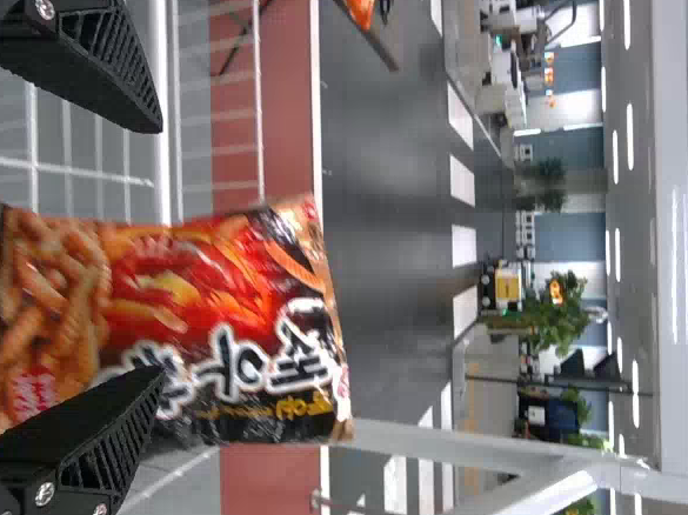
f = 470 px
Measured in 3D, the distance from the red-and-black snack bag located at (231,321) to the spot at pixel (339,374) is 3 inches.
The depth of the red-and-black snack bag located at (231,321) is 10 inches.
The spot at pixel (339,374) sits 12 inches from the camera.
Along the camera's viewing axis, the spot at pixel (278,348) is 11 inches out.
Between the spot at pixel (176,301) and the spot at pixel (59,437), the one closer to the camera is the spot at pixel (59,437).
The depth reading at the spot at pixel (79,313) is 10 inches.
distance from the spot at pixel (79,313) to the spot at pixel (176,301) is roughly 2 inches
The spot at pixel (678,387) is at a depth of 9 inches.
